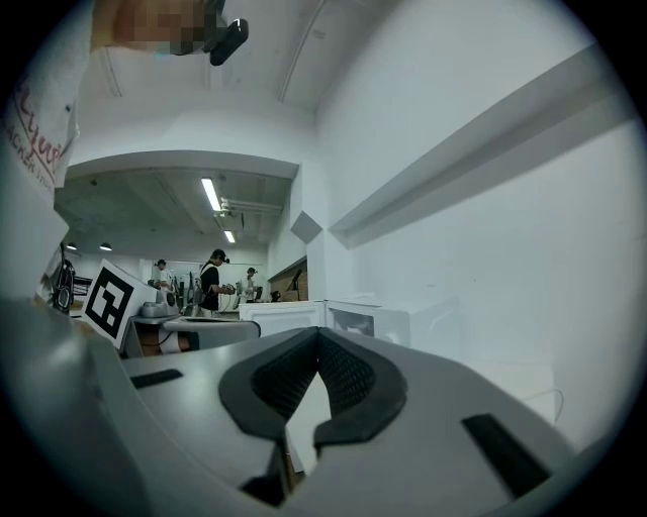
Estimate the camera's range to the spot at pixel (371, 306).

15.8 in.

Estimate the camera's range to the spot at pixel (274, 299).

133.3 in.

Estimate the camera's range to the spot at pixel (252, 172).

50.5 in.

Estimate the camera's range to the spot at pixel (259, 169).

49.5 in.

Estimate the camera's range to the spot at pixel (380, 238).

33.0 in.

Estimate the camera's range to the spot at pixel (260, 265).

203.8 in.

